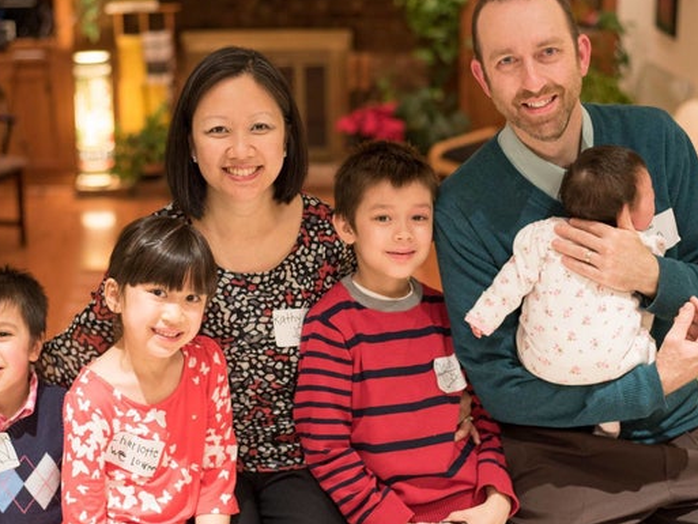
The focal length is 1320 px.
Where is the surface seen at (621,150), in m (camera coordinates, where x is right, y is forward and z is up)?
(0.46, 2.26, 0.19)

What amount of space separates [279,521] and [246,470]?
0.15 m

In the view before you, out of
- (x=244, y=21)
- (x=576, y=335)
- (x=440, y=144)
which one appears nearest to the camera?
(x=576, y=335)

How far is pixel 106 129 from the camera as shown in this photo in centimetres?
762

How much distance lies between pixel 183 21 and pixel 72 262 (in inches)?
87.3

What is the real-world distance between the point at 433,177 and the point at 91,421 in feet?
2.49

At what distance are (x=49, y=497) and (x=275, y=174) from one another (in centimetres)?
72

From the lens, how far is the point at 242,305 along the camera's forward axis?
8.17ft

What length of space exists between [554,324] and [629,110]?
491 mm

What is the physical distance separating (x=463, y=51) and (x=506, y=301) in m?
5.63

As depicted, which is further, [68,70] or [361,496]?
[68,70]

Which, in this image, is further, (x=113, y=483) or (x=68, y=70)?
(x=68, y=70)

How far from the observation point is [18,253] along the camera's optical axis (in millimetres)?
6622

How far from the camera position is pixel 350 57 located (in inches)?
318

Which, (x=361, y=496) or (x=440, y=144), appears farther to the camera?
(x=440, y=144)

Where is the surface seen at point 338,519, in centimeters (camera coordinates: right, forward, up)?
(-2, 243, -47)

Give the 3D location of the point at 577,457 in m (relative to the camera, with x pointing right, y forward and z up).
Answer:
(0.42, 2.41, -0.36)

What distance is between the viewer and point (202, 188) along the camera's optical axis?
102 inches

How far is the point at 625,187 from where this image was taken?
7.36ft

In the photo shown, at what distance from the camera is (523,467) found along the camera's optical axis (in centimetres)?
244

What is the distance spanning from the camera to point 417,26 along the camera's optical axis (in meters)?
7.68

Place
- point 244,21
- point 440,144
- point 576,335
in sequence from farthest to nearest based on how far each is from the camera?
point 244,21 > point 440,144 > point 576,335

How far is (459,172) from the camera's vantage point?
252 centimetres
